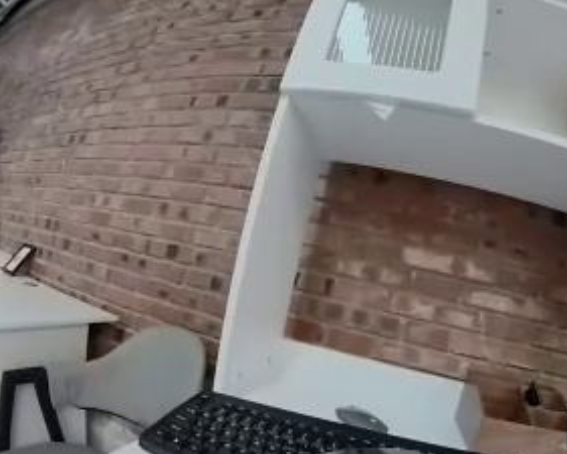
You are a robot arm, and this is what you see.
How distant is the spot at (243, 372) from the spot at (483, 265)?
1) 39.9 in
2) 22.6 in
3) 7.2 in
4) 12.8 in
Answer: 2
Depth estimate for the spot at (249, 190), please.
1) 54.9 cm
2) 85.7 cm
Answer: 2
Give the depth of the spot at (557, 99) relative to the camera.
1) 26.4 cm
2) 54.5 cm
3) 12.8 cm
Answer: 2
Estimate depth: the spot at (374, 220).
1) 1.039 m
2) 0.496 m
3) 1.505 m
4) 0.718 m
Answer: 4
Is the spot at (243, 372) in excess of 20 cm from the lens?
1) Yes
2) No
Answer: 1
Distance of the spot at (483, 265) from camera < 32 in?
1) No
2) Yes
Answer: 2
